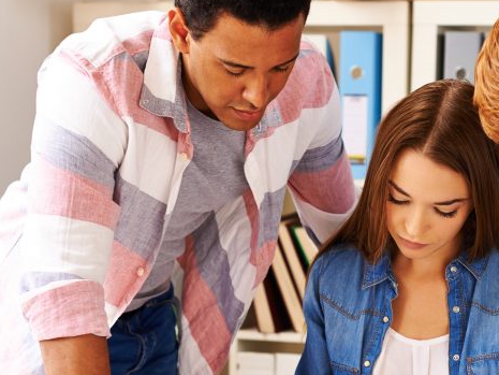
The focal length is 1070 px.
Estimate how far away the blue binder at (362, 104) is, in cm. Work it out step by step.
Endpoints: (359, 30), (359, 179)
Physical span ≈ 37.7 cm
Span in pixels = 179 − 30 = 149 px
Distance from the camera = focal length × physical span / span in pixels = 1070 × 37.7 / 149 = 270.7 cm
